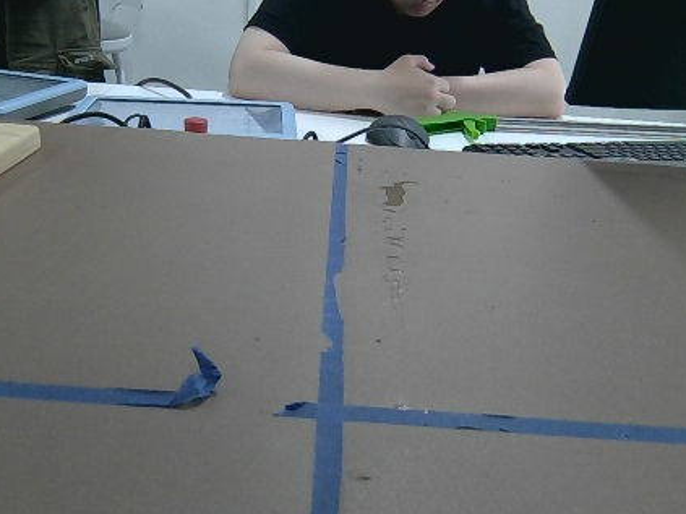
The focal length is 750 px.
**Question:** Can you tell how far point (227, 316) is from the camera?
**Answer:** approximately 35.2 centimeters

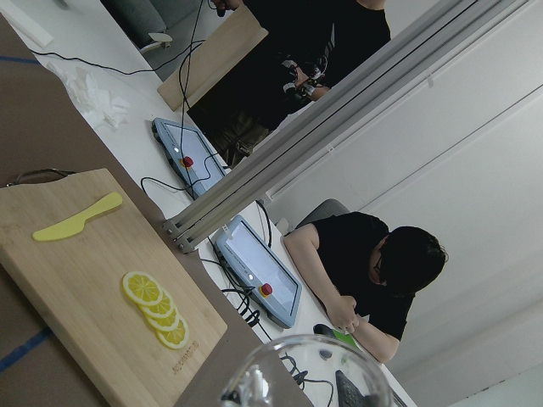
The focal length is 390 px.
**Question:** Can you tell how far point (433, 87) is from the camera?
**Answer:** approximately 227.7 centimeters

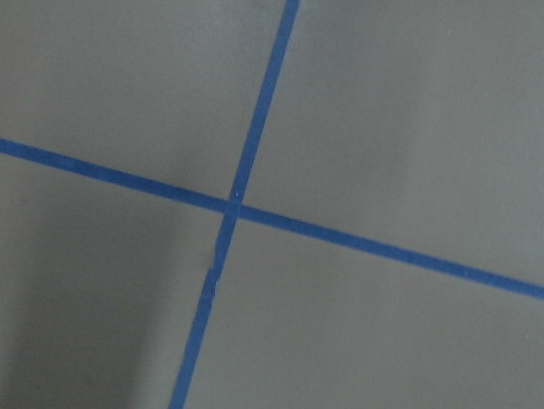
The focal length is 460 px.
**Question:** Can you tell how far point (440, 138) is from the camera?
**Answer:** approximately 35.7 centimeters

